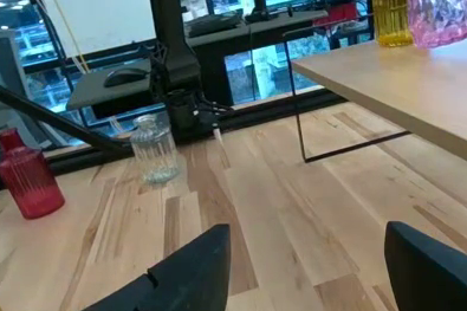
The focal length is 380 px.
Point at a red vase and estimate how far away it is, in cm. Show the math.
Position in the image: (25, 173)
Opposite edges: (4, 131), (45, 214)
Apparent size = √((45 − 4)² + (214 − 131)²) = 93 px
True size ≈ 12.8 cm
Depth = focal length × true size ÷ apparent size = 380 × 12.8 ÷ 93 = 52.3 cm
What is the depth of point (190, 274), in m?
0.073
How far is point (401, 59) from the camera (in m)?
0.375
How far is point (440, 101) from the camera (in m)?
0.255
